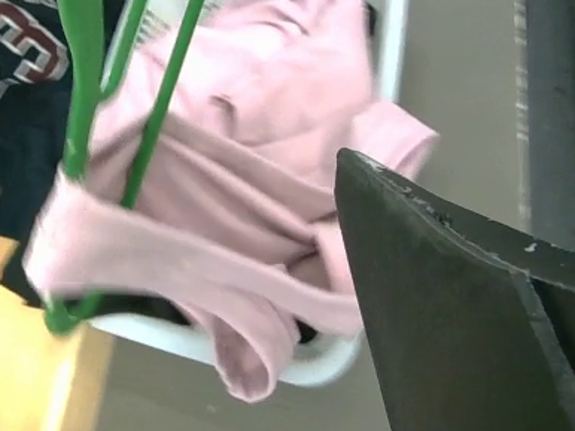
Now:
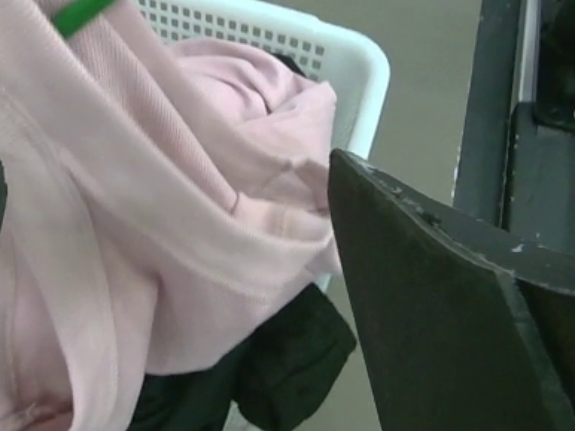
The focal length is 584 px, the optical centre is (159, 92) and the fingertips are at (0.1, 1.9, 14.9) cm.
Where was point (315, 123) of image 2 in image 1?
[344, 30]
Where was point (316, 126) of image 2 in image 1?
[346, 32]
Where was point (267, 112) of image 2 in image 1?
[302, 34]
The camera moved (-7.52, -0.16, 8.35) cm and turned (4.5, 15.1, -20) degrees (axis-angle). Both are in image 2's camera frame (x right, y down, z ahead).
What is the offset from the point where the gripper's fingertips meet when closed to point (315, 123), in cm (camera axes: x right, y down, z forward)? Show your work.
Same point in image 1: (344, 30)
Lens distortion: small
Corrected for the turn = (344, 30) rotated by (-4.5, -15.1, 20) degrees = (189, 115)
Disparity in x = 189 − 315 = -126 px
Pixels from centre = 189 − 159 = 30 px
Depth = (focal length × move right − pixels from centre × move ahead) ÷ disparity = (584 × (-7.52) − 30 × 8.35) ÷ (-126) = (-4391.68 − 250.5) ÷ (-126) = -4642.18 ÷ (-126) = 36.8 cm
Right of the camera = (x − centre x) × depth ÷ focal length = (315 − 159) × 36.8 ÷ 584 = 9.8 cm
Down from the camera = (y − centre y) × depth ÷ focal length = (123 − 92) × 36.8 ÷ 584 = 2.0 cm
From the fingertips = (right, down, depth) − fingertips = (9.8, 2.0, 36.8) − (0.1, 1.9, 14.9) = (9.7, 0.1, 21.9) cm
Between the fingers? no
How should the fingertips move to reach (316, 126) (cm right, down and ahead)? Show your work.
Same point in image 1: (346, 32)
Lens distortion: small
Corrected for the turn = (346, 32) rotated by (-4.5, -15.1, 20) degrees = (190, 117)
Disparity in x = 190 − 316 = -126 px
Pixels from centre = 190 − 159 = 31 px
Depth = (focal length × move right − pixels from centre × move ahead) ÷ disparity = (584 × (-7.52) − 31 × 8.35) ÷ (-126) = (-4391.68 − 258.85) ÷ (-126) = -4650.53 ÷ (-126) = 36.9 cm
Right of the camera = (x − centre x) × depth ÷ focal length = (316 − 159) × 36.9 ÷ 584 = 9.9 cm
Down from the camera = (y − centre y) × depth ÷ focal length = (126 − 92) × 36.9 ÷ 584 = 2.1 cm
From the fingertips = (right, down, depth) − fingertips = (9.9, 2.1, 36.9) − (0.1, 1.9, 14.9) = (9.8, 0.2, 22.0) cm
Between the fingers? no
